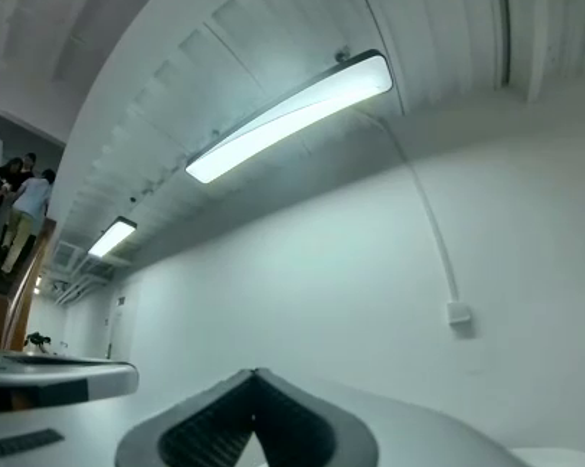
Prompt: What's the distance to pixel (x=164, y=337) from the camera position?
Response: 1.62 m.

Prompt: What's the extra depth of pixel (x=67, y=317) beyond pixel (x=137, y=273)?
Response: 2.02 m.

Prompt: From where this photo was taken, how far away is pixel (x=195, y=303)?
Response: 1.60 m.

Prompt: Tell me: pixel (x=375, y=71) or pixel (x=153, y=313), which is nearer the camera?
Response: Pixel (x=375, y=71).

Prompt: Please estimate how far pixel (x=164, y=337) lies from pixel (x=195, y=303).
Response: 0.52 m.

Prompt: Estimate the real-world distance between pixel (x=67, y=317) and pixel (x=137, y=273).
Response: 5.93 m.

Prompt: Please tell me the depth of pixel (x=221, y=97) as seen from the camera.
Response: 1.18 m.

